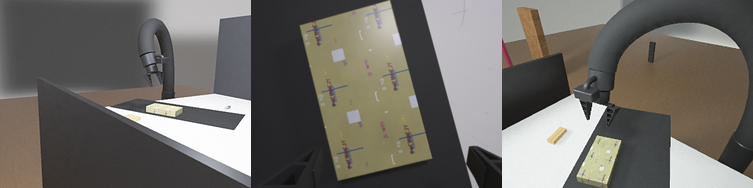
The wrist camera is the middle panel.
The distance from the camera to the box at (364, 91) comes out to two hundred seven millimetres.
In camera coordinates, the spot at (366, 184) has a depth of two hundred thirty-six millimetres.
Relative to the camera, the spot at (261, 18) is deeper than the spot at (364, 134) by thirty-two millimetres.
